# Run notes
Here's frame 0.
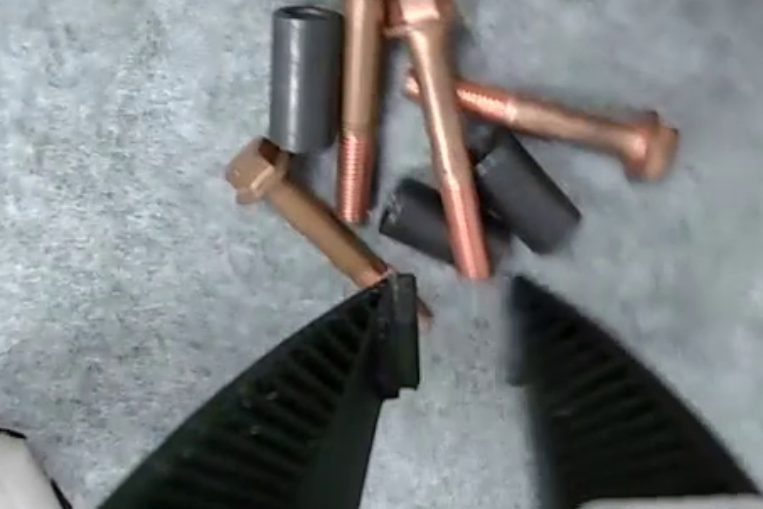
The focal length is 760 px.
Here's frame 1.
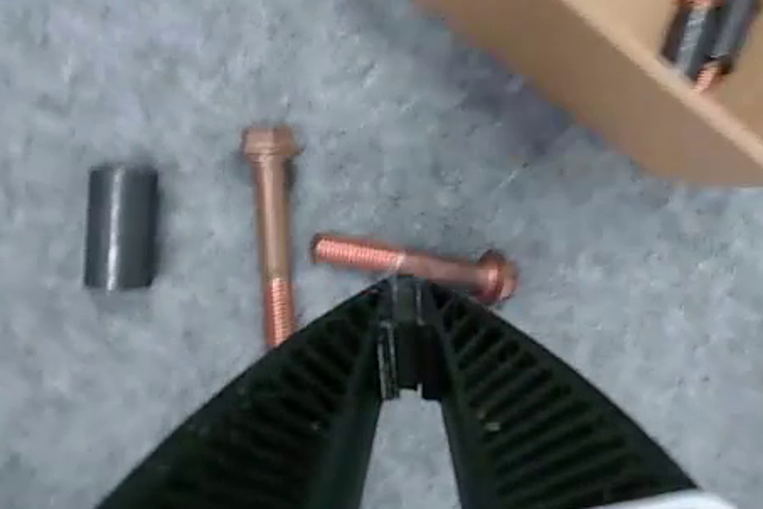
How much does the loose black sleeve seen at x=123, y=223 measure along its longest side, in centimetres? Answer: around 3 cm
